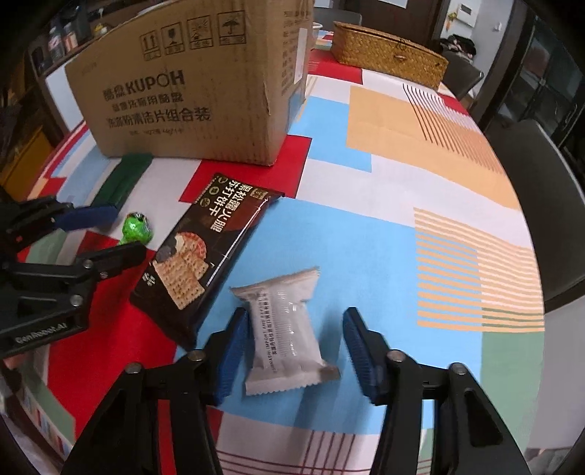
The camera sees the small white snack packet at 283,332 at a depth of 10.4 cm.
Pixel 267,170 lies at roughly 17.9 cm from the camera.
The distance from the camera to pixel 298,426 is 10.1 cm.
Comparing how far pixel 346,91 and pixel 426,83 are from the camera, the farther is pixel 426,83.
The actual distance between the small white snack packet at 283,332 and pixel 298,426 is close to 6.2 cm.
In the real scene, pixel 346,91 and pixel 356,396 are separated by 35.6 cm, point to point.
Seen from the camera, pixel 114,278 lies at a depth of 13.1 cm.
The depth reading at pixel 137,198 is 16.5 cm.
